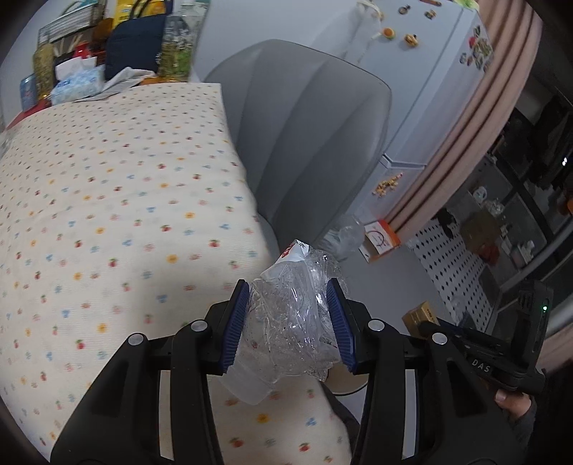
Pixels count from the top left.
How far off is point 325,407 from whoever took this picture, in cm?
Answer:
Maybe 12.1 cm.
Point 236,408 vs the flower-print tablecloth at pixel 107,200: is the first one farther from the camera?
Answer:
no
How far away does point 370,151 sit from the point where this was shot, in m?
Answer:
Roughly 0.354 m.
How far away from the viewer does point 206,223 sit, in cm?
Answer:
It's 18.6 cm away.
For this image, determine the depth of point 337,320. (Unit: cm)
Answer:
Around 8.9 cm.
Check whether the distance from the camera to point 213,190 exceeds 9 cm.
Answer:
yes
